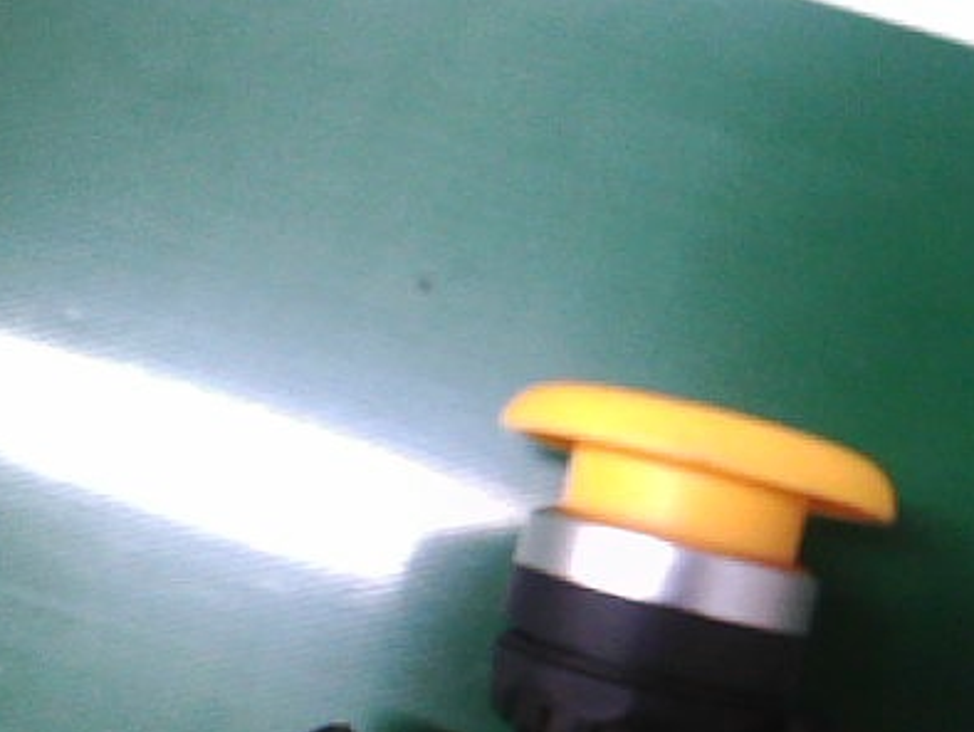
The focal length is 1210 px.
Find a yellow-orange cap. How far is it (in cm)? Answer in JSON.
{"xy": [690, 473], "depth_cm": 11.1}
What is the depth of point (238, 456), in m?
0.144
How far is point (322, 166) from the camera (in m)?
0.146
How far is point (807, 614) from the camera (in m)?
0.114
